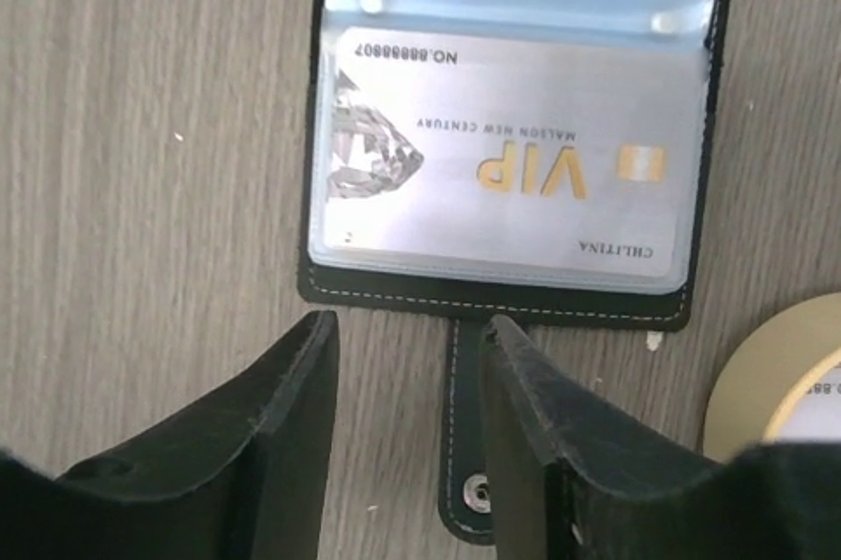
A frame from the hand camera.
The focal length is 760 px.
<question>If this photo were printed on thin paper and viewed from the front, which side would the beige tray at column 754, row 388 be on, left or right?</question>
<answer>Right.</answer>
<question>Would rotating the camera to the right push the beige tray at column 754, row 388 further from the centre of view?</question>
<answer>No.</answer>
